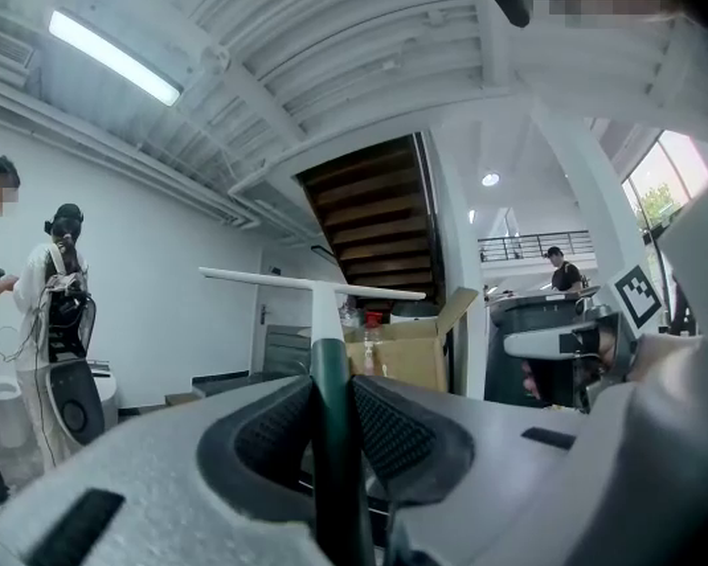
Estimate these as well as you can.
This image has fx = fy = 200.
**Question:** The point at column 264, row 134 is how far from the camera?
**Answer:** 1543 mm

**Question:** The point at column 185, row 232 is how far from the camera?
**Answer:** 1910 mm

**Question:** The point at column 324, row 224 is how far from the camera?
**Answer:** 2401 mm

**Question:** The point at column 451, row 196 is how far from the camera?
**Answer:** 1189 mm

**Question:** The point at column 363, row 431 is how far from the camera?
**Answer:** 87 mm

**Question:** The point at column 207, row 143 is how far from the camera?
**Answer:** 1475 mm

